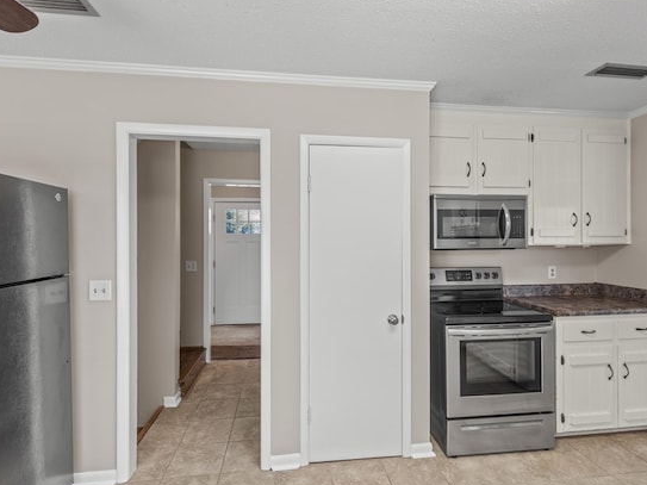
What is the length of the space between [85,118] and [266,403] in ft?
6.64

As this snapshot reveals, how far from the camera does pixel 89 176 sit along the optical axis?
7.58 ft

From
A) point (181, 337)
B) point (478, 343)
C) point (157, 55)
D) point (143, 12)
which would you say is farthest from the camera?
point (181, 337)

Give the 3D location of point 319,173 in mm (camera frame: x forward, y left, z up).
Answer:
(2472, 20, 443)

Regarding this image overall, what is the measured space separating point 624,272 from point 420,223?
77.6 inches

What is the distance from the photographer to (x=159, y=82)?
2.34m

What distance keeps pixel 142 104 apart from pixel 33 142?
642 mm

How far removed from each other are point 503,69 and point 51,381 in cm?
310

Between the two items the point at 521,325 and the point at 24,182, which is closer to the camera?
the point at 24,182

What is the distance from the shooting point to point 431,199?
9.20 feet

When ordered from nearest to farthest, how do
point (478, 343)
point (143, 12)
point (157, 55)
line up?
point (143, 12)
point (157, 55)
point (478, 343)

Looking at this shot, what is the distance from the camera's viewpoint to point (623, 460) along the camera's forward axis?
2.48 metres

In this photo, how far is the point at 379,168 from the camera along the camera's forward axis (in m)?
2.51

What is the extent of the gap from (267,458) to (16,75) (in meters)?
2.70

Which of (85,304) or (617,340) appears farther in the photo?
(617,340)

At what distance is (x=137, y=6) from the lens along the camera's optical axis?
5.58ft

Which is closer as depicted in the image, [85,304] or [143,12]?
[143,12]

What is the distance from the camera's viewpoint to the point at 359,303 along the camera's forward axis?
98.9 inches

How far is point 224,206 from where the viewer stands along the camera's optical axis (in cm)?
602

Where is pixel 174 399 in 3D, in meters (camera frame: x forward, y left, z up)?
(3.36, 1.27, -1.34)

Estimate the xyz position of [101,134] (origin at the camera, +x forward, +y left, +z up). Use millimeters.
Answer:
(2307, 1307, 642)

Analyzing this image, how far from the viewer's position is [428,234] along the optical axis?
258 cm

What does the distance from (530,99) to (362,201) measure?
154 centimetres
